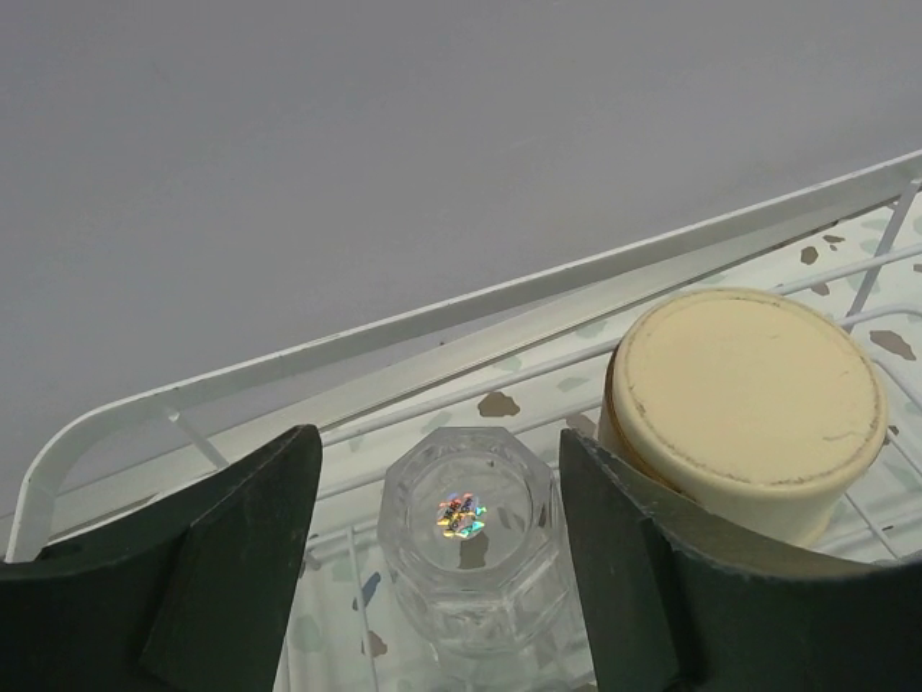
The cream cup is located 7.6 centimeters from the end effector's fingertips.
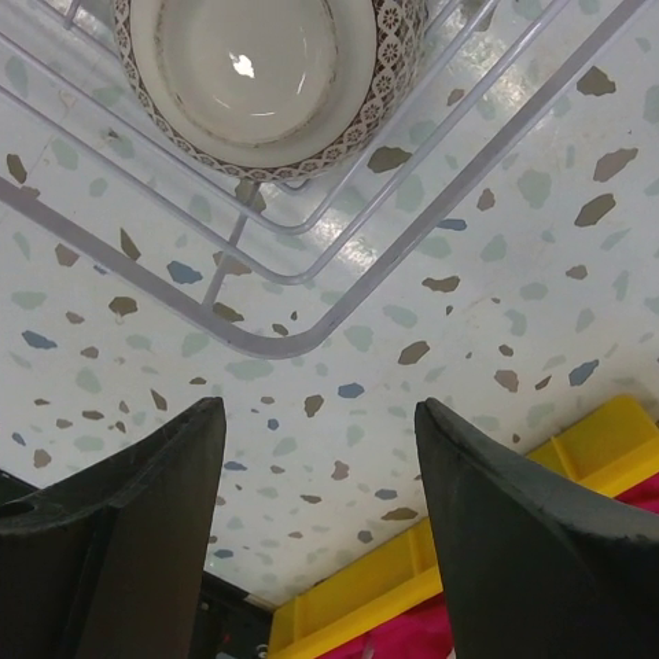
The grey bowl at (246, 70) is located 9.8 centimeters from the end effector's fingertips.
